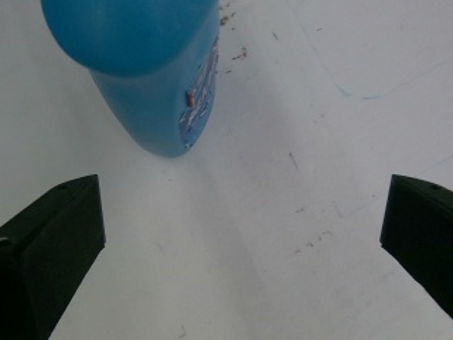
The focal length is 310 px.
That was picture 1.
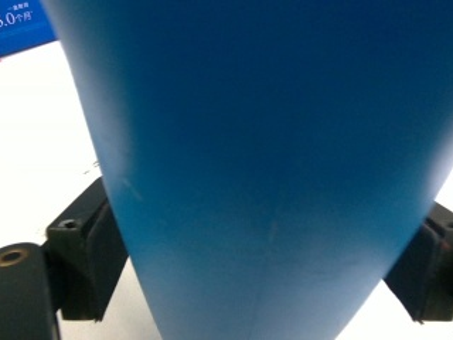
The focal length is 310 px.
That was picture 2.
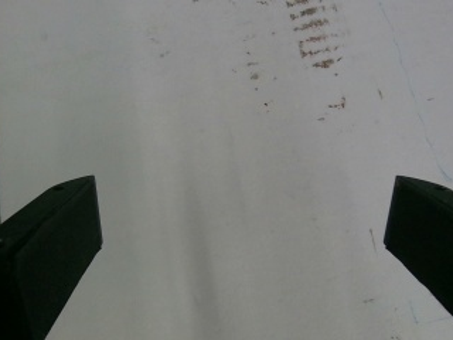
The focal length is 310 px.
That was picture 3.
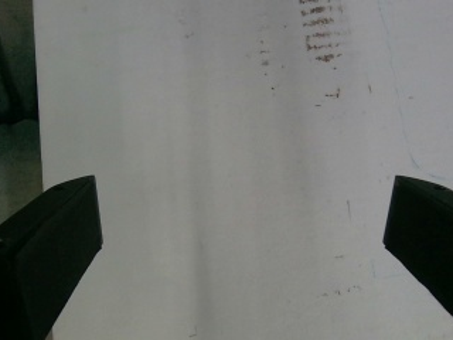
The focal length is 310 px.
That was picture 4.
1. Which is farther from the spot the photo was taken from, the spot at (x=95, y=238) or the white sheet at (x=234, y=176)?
white sheet at (x=234, y=176)
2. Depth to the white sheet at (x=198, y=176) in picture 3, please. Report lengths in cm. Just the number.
20.8
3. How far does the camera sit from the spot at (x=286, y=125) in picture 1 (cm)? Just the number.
25.3
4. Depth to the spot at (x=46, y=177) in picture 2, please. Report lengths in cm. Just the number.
19.0
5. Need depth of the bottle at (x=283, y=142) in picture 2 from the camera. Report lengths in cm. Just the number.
3.9
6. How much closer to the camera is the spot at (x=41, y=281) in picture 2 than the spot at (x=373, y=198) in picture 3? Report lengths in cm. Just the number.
16.2
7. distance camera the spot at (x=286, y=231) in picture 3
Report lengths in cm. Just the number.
20.6
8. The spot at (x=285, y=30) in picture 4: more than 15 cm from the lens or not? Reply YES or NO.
YES
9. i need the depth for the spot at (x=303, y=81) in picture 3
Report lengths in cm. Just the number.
22.8
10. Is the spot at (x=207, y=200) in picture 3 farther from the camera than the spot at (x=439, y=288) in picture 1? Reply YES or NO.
YES
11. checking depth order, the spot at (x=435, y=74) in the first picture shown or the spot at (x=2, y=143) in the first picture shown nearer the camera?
spot at (x=2, y=143) in the first picture shown
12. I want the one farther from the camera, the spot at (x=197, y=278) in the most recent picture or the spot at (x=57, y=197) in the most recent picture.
spot at (x=197, y=278) in the most recent picture
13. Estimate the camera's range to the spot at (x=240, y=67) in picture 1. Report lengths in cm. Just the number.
25.5
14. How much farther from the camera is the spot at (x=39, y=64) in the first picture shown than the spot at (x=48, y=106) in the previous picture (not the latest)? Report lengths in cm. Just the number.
3.3
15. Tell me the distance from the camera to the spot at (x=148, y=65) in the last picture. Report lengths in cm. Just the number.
24.9
